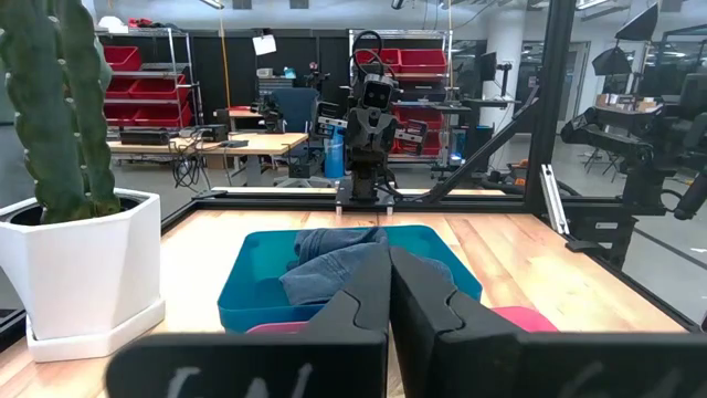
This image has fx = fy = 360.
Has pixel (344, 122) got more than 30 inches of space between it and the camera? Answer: no
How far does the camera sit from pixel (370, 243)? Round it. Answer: 15 inches
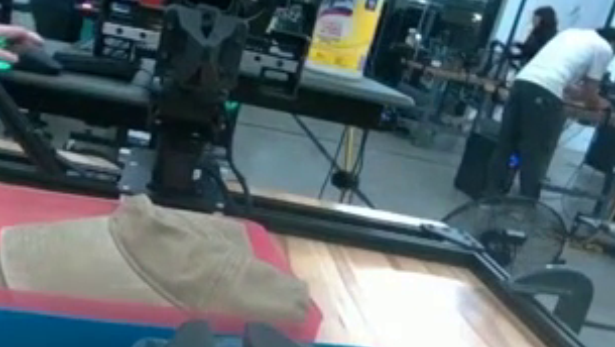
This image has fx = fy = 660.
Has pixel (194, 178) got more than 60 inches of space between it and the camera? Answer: no
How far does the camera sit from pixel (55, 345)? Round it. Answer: 13 inches
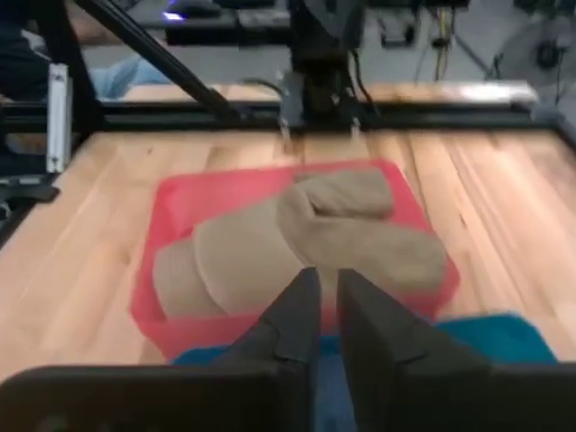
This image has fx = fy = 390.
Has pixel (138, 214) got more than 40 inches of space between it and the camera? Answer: no
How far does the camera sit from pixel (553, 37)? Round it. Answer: 91 inches
